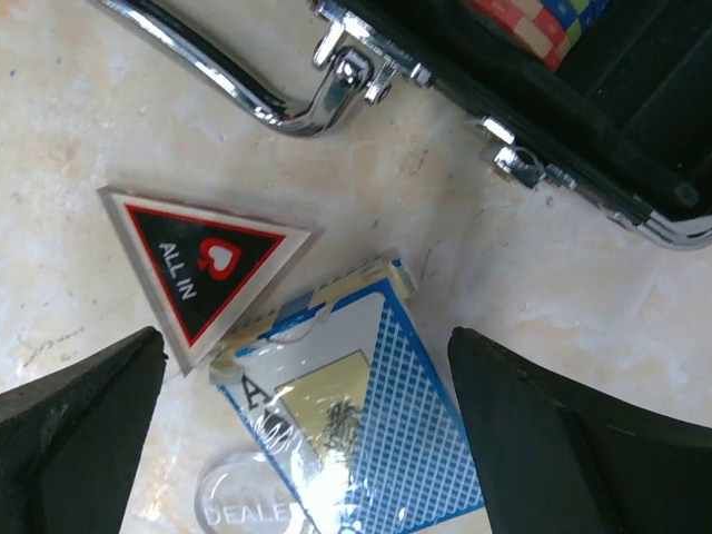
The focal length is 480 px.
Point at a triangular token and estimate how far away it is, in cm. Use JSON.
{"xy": [208, 255], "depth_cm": 16.2}
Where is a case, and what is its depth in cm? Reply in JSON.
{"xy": [650, 127], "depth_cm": 13.1}
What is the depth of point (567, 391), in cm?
9.3
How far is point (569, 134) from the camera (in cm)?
10.8
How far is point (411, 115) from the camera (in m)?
0.145
